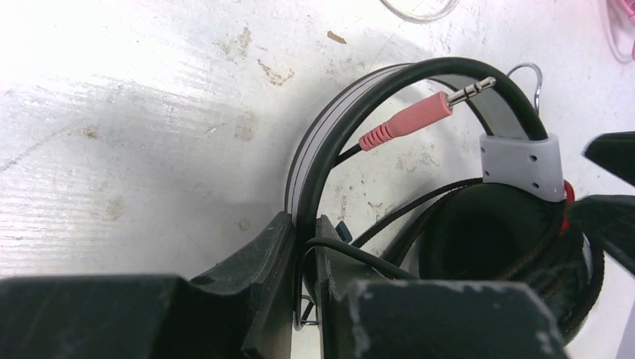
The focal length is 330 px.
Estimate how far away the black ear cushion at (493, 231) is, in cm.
18.5
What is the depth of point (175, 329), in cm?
3.7
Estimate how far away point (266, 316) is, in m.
0.072
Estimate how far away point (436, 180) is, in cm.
23.5
